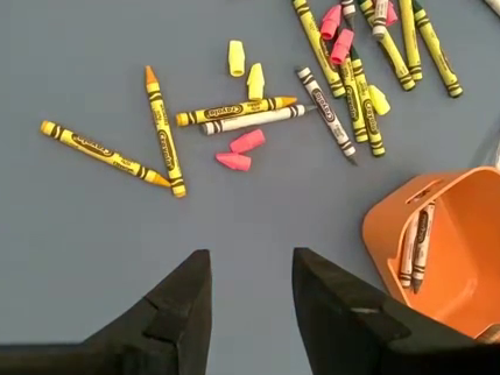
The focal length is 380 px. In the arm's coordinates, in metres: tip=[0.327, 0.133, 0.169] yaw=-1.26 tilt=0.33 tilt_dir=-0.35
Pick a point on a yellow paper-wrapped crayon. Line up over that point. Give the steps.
Yellow paper-wrapped crayon: at (450, 79)
Where the gripper would land: (181, 212)
Error right in the image ≈ 0.224 m
Error up in the image ≈ 0.106 m
Image right, in the arm's axes = (cos(yaw), sin(yaw)) = (cos(-1.26), sin(-1.26)) = (0.306, -0.952)
Image up, in the arm's axes = (-sin(yaw), cos(yaw)) = (0.952, 0.306)
Move = error right × image right + error up × image up = 0.224 × (0.306, -0.952) + 0.106 × (0.952, 0.306) = (0.169, -0.181) m
New position = tip + move = (0.327, 0.133) + (0.169, -0.181) = (0.496, -0.048) m
Length of the move = √(0.169² + (-0.181)²) = 0.248 m
Lined up before moving (within 0.02 m)? 0.248 ≥ 0.02, so no
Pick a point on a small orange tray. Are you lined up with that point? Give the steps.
Small orange tray: at (484, 290)
Where the gripper would land: (181, 212)
Error right in the image ≈ 0.277 m
Error up in the image ≈ -0.079 m
Image right, in the arm's axes = (cos(yaw), sin(yaw)) = (cos(-1.26), sin(-1.26)) = (0.306, -0.952)
Image up, in the arm's axes = (-sin(yaw), cos(yaw)) = (0.952, 0.306)
Move = error right × image right + error up × image up = 0.277 × (0.306, -0.952) + (-0.079) × (0.952, 0.306) = (0.010, -0.288) m
New position = tip + move = (0.327, 0.133) + (0.010, -0.288) = (0.337, -0.155) m
Length of the move = √(0.010² + (-0.288)²) = 0.288 m
Lined up (within 0.02 m)? 0.288 ≥ 0.02, so no
